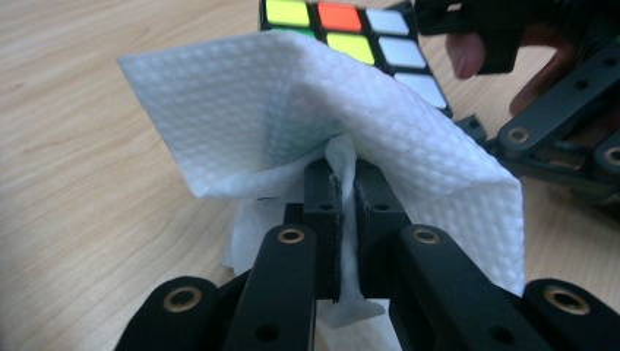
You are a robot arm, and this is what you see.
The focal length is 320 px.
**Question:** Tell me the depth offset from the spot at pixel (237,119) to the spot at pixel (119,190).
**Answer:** About 88 millimeters further away.

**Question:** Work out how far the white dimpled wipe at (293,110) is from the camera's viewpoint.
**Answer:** The camera is 85 millimeters from the white dimpled wipe at (293,110).

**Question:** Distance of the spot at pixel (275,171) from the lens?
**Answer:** The depth is 103 millimeters.

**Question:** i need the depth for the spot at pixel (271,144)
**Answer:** The spot at pixel (271,144) sits about 96 millimeters away.

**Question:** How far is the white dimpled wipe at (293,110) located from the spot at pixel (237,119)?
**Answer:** My estimate is 17 millimeters.

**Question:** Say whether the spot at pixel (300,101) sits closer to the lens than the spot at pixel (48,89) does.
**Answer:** yes

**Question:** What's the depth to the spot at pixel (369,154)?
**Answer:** 93 millimeters from the camera.

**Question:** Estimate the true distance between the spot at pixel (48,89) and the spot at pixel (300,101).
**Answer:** roughly 223 millimeters

